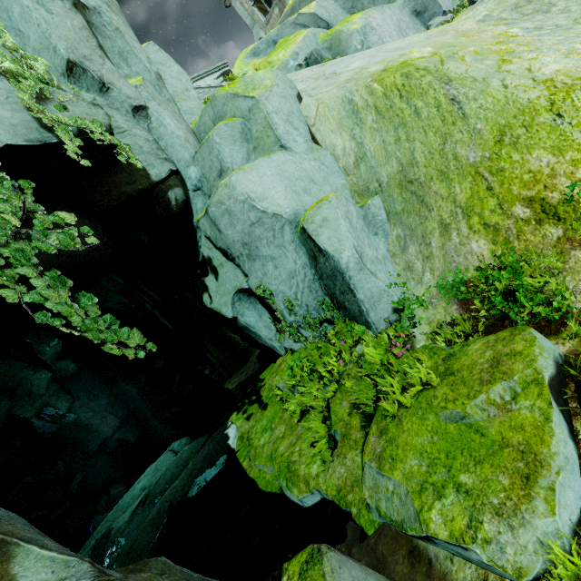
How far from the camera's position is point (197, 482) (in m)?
8.82

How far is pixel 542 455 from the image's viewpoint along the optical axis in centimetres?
242

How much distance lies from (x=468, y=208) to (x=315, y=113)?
396cm

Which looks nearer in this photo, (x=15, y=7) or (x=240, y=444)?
(x=15, y=7)

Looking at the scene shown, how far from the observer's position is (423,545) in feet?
9.51

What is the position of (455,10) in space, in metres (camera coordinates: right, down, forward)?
(7.76, -13.19, 13.68)

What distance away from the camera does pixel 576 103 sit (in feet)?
14.2

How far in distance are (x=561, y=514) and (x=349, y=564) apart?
1726 mm

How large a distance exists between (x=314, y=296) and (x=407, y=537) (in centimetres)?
455

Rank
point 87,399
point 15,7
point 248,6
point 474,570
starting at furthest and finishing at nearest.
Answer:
point 248,6
point 87,399
point 15,7
point 474,570

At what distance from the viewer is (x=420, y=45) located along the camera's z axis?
6.62 metres

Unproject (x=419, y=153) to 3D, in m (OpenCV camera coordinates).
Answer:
(2.41, -2.55, 5.42)

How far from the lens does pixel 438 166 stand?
5.27 m

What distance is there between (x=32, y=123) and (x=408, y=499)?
647cm

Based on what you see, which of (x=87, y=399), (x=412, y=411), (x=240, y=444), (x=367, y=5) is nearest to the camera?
(x=412, y=411)

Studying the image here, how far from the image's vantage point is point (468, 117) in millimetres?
4988

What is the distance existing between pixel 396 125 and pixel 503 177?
84.5 inches

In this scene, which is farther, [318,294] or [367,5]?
[367,5]

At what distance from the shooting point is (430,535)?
8.35 feet

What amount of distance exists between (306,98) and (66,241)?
20.5ft

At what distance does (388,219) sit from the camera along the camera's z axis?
6160mm

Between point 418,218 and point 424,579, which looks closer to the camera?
point 424,579

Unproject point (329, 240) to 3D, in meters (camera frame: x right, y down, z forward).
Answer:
(0.76, -0.97, 5.57)
